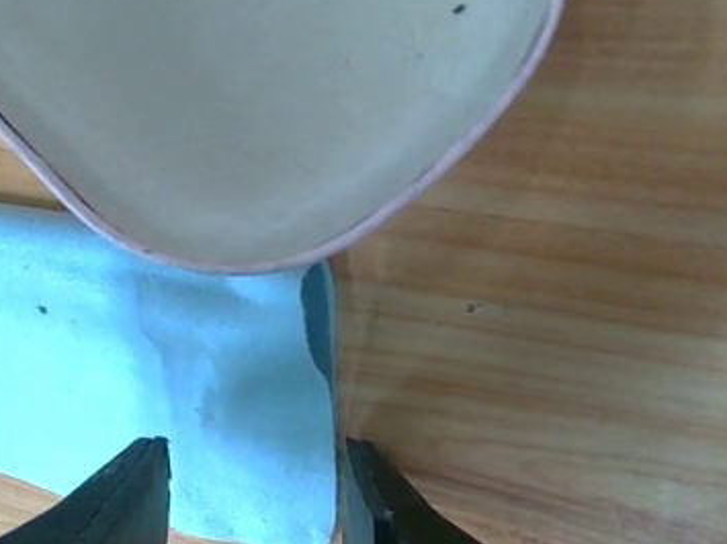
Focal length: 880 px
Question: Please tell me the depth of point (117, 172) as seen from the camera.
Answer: Approximately 3.6 inches.

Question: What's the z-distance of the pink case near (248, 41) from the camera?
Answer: Roughly 4.1 inches from the viewpoint.

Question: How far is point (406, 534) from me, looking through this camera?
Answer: About 3.8 inches from the camera.

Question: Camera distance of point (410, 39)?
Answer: 4.0 inches from the camera.

